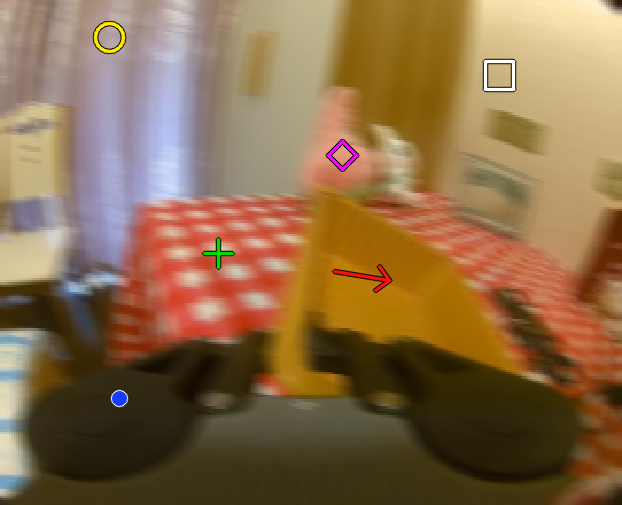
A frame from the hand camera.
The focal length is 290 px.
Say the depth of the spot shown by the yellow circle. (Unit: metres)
0.739 m
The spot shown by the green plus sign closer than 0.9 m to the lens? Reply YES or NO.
YES
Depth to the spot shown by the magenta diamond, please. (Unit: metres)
0.498 m
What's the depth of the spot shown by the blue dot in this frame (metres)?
0.052 m
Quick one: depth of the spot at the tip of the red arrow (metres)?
0.340 m
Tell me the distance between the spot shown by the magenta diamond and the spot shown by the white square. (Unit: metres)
0.639 m
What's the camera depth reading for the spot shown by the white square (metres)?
0.611 m
